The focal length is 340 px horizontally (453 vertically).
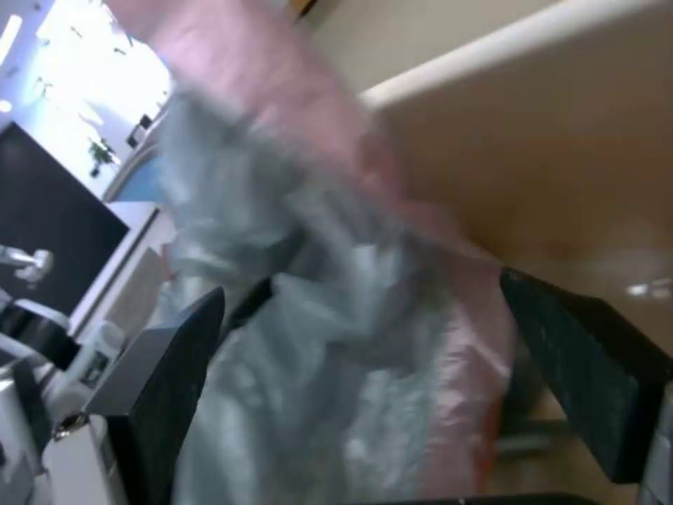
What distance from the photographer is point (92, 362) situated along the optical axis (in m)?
1.890

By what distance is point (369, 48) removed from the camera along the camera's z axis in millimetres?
355

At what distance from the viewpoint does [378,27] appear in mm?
338
